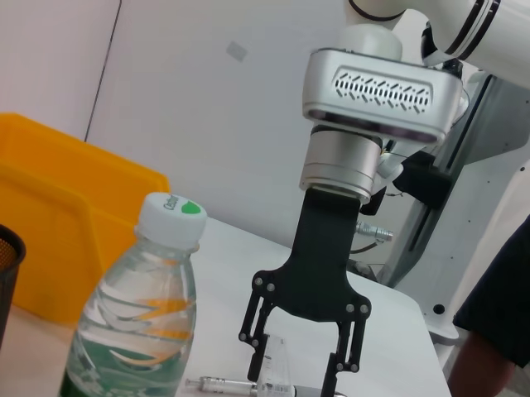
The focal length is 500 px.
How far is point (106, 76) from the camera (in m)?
0.84
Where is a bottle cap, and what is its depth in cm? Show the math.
Position in the image: (171, 221)
Edges: (141, 212), (203, 229)
Size in pixels = sqrt((203 - 141)**2 + (229 - 212)**2) = 64 px
Physical size ~ 3.0 cm
Distance from the camera = focal length * physical size / size in pixels = 500 * 3.0 / 64 = 23.4 cm
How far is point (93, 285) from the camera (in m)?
0.40
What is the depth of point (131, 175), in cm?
51.5
